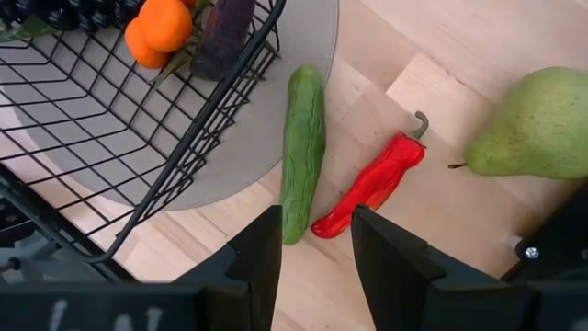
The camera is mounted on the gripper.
**Which way, right or left, would the pear travel in the picture if someone kicked it straight at the cucumber?**
left

**A person facing toward the camera: which side of the cucumber is the pear on for them, left or right?**
left

